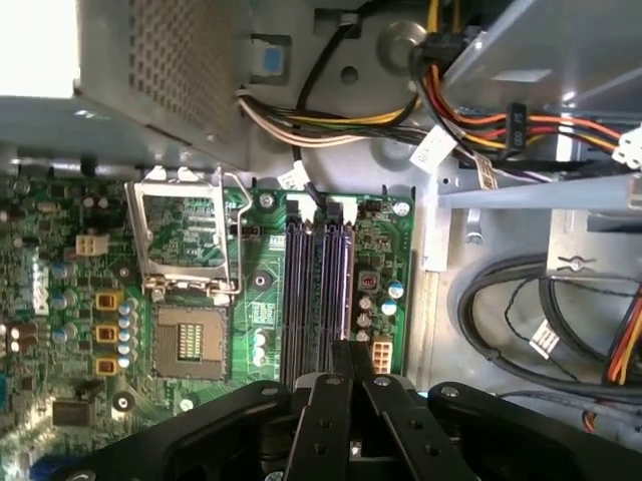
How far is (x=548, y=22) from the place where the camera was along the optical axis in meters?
0.11

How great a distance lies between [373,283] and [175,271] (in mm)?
104

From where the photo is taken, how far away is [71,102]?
0.238 ft

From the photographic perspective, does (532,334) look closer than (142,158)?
No

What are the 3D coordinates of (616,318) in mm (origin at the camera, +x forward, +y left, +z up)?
(226, -170, -42)

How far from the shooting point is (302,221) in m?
0.20

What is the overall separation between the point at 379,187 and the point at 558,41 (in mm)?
112

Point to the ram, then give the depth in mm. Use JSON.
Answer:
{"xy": [348, 287], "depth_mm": 203}

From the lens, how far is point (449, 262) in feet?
0.75

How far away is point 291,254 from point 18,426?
187 mm

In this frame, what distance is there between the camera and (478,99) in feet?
0.60

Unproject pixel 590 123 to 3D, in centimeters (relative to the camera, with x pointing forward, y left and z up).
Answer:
(18.5, -12.7, 5.8)

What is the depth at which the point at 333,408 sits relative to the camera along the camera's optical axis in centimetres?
9.9

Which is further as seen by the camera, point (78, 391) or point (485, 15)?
point (78, 391)

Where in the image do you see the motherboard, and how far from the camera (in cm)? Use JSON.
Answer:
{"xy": [60, 301], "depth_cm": 20.8}

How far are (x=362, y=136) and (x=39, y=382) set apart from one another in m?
0.23

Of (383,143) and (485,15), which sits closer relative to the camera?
(485,15)

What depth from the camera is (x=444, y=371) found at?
0.23 meters

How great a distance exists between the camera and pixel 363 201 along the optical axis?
21.1cm
